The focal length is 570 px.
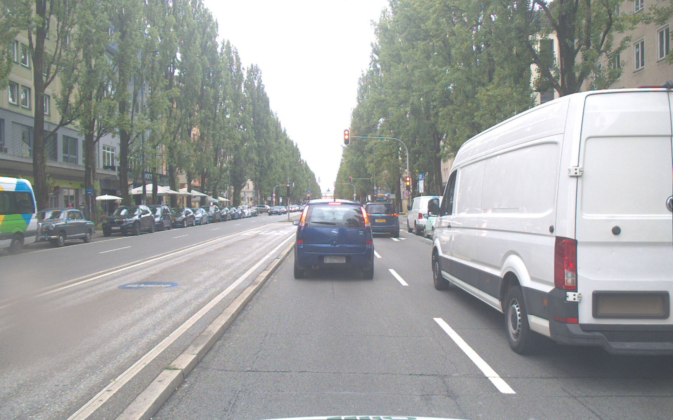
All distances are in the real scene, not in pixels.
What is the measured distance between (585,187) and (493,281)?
229 cm

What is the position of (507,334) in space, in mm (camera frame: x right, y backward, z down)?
(1912, -6560, 1418)

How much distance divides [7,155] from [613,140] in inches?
1508

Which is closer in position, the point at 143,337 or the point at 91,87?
the point at 143,337

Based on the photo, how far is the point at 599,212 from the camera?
488 cm

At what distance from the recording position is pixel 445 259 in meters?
10.0

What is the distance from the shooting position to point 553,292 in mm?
5134

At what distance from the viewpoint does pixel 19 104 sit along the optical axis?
40.5 m

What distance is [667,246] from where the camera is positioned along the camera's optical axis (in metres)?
4.83

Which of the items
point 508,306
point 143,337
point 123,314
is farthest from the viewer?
point 123,314

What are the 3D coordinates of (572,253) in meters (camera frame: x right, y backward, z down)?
(1.96, -4.82, 0.38)

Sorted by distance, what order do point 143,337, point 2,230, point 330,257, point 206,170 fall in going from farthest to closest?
point 206,170 > point 2,230 > point 330,257 > point 143,337

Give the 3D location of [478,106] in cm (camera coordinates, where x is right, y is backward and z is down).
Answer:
(694, -2874, -483)

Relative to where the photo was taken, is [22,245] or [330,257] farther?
[22,245]

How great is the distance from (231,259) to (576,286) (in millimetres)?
10639

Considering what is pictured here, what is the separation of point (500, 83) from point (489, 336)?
19.4 metres

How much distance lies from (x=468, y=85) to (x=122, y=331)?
2953cm

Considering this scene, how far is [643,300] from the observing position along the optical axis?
482cm

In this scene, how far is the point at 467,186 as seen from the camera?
27.7 feet

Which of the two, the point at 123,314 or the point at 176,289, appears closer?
the point at 123,314

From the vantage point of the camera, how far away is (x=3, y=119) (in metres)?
38.2

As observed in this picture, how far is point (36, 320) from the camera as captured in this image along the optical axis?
677 centimetres

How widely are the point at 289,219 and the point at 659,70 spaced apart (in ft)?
103
